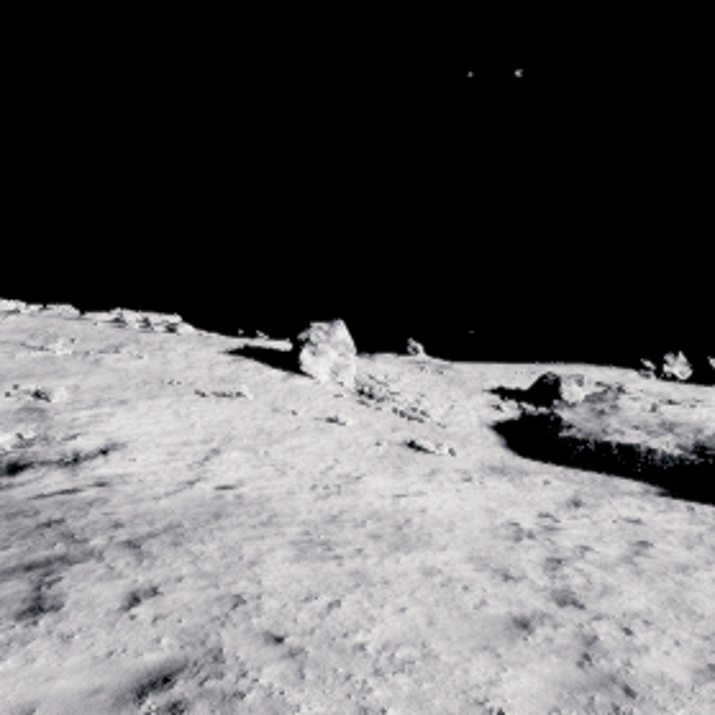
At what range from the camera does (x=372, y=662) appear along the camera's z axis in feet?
23.6

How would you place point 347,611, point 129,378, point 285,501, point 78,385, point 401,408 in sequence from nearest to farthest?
point 347,611 < point 285,501 < point 78,385 < point 129,378 < point 401,408

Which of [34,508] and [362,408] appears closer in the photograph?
[34,508]

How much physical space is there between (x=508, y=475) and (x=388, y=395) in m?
12.3

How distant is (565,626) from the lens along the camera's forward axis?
8966 mm

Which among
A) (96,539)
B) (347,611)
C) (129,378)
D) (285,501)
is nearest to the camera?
(347,611)

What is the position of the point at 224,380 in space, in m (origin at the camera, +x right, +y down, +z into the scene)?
(-6.10, 1.23, 36.48)

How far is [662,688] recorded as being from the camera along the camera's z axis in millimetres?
7213

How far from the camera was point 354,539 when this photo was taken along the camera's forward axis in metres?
12.9

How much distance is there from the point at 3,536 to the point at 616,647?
27.2 ft

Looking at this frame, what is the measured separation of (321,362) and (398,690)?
34.7m

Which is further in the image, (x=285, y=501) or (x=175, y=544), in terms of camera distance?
(x=285, y=501)

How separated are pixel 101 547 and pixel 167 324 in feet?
129

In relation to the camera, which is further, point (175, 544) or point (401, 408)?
point (401, 408)

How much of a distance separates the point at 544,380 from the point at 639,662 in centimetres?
4032

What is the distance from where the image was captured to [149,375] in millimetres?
35416

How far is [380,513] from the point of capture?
15.7 metres

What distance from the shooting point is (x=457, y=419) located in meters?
38.7

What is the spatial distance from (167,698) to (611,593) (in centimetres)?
659

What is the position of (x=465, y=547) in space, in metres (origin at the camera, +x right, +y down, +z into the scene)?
(1.68, 3.12, 13.09)

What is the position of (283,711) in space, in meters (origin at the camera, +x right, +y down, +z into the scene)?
(-0.59, 2.76, 6.05)

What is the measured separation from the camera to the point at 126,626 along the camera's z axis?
7.80m

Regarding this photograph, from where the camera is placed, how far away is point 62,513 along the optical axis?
13.0m
